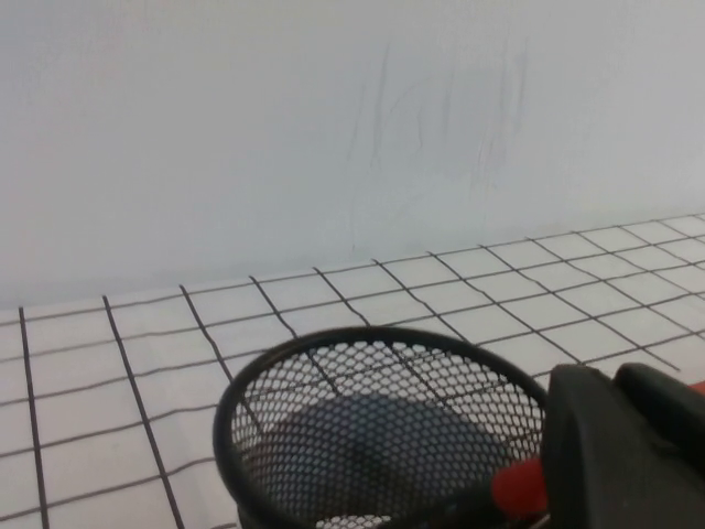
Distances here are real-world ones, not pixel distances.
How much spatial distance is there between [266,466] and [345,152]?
1.002ft

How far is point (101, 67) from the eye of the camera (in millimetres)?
386

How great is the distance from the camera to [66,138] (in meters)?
0.394

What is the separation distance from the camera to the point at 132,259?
1.451ft

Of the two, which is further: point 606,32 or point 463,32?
point 606,32

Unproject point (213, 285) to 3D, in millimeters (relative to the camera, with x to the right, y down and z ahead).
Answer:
(-93, 9, 465)

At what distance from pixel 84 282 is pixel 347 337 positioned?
0.927 ft

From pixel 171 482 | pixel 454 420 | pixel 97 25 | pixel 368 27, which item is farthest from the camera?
pixel 368 27

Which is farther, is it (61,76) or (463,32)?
(463,32)

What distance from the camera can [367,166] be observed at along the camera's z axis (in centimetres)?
48.2

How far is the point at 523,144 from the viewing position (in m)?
0.530

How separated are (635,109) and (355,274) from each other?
0.279m

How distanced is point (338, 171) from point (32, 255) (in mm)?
207

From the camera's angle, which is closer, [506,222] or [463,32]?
[463,32]

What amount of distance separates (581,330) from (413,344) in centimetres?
25.0

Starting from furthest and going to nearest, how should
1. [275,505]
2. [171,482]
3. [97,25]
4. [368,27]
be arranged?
[368,27]
[97,25]
[171,482]
[275,505]

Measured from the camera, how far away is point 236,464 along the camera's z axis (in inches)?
6.08

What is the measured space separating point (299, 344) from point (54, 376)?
21.7 centimetres

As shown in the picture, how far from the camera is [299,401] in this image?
0.207 meters

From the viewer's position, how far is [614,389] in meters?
0.100

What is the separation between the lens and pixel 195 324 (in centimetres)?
41.8

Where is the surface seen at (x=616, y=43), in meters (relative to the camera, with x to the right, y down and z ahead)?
(0.209, -0.178, 0.522)

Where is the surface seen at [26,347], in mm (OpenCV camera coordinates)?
(-183, 43, 387)
